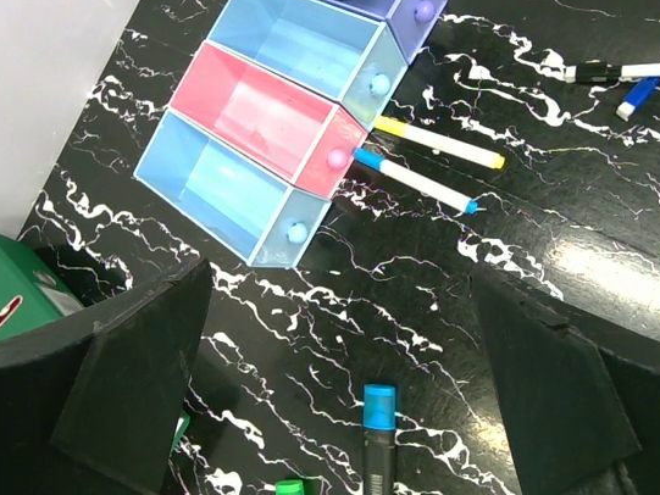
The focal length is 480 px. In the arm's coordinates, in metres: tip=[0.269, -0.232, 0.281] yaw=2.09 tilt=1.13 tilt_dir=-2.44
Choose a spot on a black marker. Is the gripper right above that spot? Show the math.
Black marker: pixel (378, 422)
Spot straight below the gripper: (461, 300)
Gap right in the image ≈ -0.068 m
Gap up in the image ≈ -0.097 m
Image right, in the arm's axes = (cos(yaw), sin(yaw)) = (cos(2.09), sin(2.09)) = (-0.496, 0.868)
Image up, in the arm's axes = (-sin(yaw), cos(yaw)) = (-0.868, -0.496)
Move = gap right × image right + gap up × image up = -0.068 × (-0.496, 0.868) + (-0.097) × (-0.868, -0.496) = (0.118, -0.011) m
New position = tip + move = (0.269, -0.232) + (0.118, -0.011) = (0.387, -0.243) m
Distance to move = √(0.118² + (-0.011)²) = 0.119 m
Lined up (within 0.02 m)? 0.119 ≥ 0.02, so no
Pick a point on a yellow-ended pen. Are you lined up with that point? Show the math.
Yellow-ended pen: pixel (433, 140)
Spot straight below the gripper: (461, 300)
Gap right in the image ≈ -0.017 m
Gap up in the image ≈ 0.140 m
Image right, in the arm's axes = (cos(yaw), sin(yaw)) = (cos(2.09), sin(2.09)) = (-0.496, 0.868)
Image up, in the arm's axes = (-sin(yaw), cos(yaw)) = (-0.868, -0.496)
Move = gap right × image right + gap up × image up = -0.017 × (-0.496, 0.868) + 0.140 × (-0.868, -0.496) = (-0.113, -0.084) m
New position = tip + move = (0.269, -0.232) + (-0.113, -0.084) = (0.156, -0.316) m
Distance to move = √((-0.113)² + (-0.084)²) = 0.141 m
Lined up (within 0.02 m)? 0.141 ≥ 0.02, so no
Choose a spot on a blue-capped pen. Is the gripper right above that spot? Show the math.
Blue-capped pen: pixel (636, 98)
Spot straight below the gripper: (461, 300)
Gap right in the image ≈ 0.142 m
Gap up in the image ≈ 0.152 m
Image right, in the arm's axes = (cos(yaw), sin(yaw)) = (cos(2.09), sin(2.09)) = (-0.496, 0.868)
Image up, in the arm's axes = (-sin(yaw), cos(yaw)) = (-0.868, -0.496)
Move = gap right × image right + gap up × image up = 0.142 × (-0.496, 0.868) + 0.152 × (-0.868, -0.496) = (-0.202, 0.048) m
New position = tip + move = (0.269, -0.232) + (-0.202, 0.048) = (0.067, -0.184) m
Distance to move = √((-0.202)² + 0.048²) = 0.208 m
Lined up (within 0.02 m)? 0.208 ≥ 0.02, so no
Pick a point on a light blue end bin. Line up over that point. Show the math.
Light blue end bin: pixel (232, 199)
Spot straight below the gripper: (461, 300)
Gap right in the image ≈ -0.226 m
Gap up in the image ≈ 0.104 m
Image right, in the arm's axes = (cos(yaw), sin(yaw)) = (cos(2.09), sin(2.09)) = (-0.496, 0.868)
Image up, in the arm's axes = (-sin(yaw), cos(yaw)) = (-0.868, -0.496)
Move = gap right × image right + gap up × image up = -0.226 × (-0.496, 0.868) + 0.104 × (-0.868, -0.496) = (0.022, -0.248) m
New position = tip + move = (0.269, -0.232) + (0.022, -0.248) = (0.291, -0.480) m
Distance to move = √(0.022² + (-0.248)²) = 0.249 m
Already lined up (within 0.02 m)? 0.249 ≥ 0.02, so no
